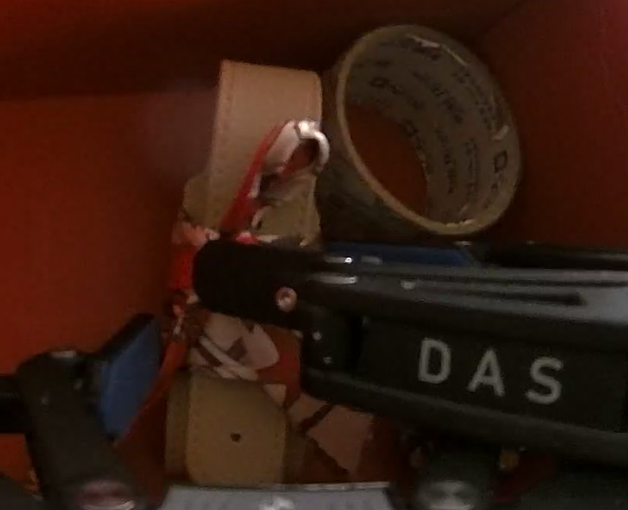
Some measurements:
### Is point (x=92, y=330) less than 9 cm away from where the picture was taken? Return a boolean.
false

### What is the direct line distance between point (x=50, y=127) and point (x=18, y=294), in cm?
6.1 cm

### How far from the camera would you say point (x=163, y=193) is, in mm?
208 mm

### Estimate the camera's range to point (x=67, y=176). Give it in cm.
19.2 cm

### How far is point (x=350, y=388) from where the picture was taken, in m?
0.095 m

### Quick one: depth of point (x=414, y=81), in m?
0.223 m

